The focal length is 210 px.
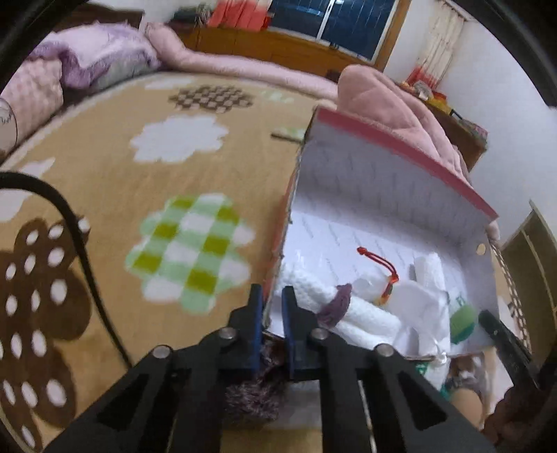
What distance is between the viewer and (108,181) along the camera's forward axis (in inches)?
7.80

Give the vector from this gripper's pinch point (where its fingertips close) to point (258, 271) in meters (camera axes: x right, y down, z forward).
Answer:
(-0.008, -0.009, 0.034)

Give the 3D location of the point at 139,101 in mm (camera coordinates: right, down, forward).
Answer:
(-324, -343, 378)

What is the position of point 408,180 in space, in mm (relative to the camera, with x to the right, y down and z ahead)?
(146, -60, 183)

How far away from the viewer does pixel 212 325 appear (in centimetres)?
13.0

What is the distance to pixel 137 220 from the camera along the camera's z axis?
0.170 metres

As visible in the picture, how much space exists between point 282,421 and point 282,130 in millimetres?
420

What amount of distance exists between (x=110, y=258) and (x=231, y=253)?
10.4 cm

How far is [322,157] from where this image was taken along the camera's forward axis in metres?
0.189

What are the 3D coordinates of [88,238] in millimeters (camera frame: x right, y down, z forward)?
(-167, 0, 146)

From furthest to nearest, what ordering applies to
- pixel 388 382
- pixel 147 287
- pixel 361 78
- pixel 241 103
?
pixel 241 103
pixel 361 78
pixel 147 287
pixel 388 382

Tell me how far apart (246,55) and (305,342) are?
87.37 inches

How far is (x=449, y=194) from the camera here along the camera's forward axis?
17.9cm

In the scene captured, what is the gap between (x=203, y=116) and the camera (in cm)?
34.9

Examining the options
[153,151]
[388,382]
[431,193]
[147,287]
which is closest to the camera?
[388,382]

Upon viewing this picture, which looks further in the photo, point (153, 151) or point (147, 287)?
point (153, 151)

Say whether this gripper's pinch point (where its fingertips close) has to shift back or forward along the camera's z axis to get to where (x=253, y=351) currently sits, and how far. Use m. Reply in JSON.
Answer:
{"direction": "back", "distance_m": 0.061}

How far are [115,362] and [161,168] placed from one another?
21.5cm

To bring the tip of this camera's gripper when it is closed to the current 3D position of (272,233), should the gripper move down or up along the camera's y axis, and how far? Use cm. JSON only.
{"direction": "up", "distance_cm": 3.9}

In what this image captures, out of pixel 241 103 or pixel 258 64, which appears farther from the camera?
pixel 258 64

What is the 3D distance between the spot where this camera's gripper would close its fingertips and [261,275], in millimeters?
34

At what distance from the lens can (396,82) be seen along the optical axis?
56.06 inches

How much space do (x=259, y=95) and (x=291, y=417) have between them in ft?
2.217

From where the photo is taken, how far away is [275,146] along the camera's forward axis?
0.315m

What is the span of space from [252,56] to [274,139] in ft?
6.207

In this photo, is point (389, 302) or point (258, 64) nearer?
point (389, 302)

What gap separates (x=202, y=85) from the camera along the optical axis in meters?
0.508
